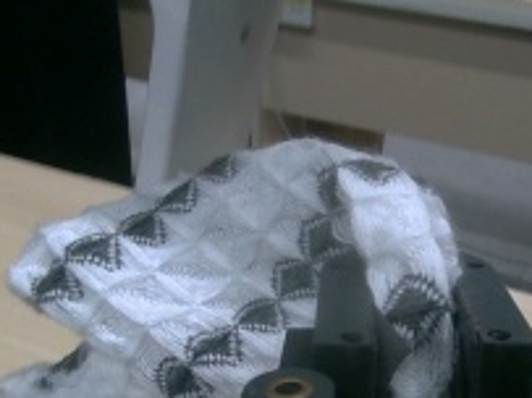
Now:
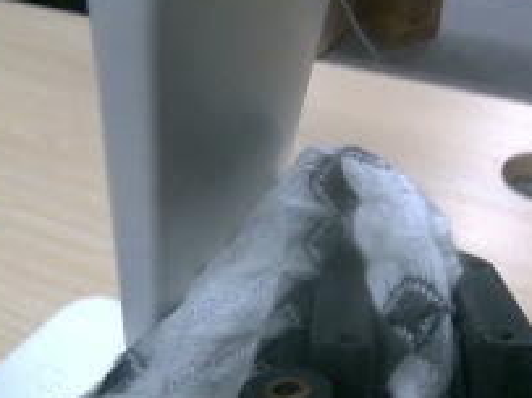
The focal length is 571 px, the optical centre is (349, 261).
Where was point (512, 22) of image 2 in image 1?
[444, 165]
